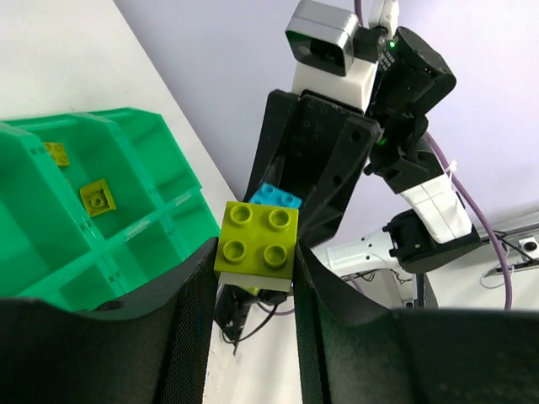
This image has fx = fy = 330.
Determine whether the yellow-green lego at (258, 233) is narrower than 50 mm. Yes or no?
yes

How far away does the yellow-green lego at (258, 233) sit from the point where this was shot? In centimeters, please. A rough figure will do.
roughly 13 cm

